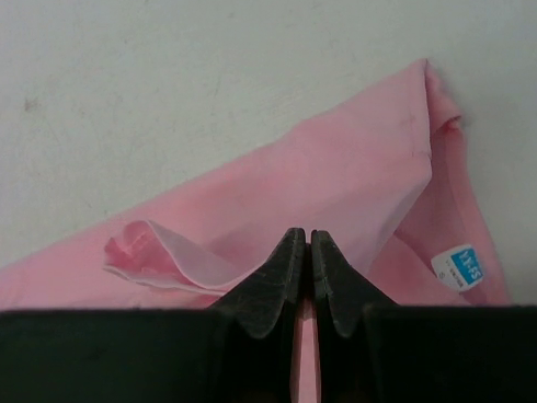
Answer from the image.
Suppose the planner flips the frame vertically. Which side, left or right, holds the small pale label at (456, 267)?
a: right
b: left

a

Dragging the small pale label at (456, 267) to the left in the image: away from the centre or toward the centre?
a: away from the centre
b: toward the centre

b

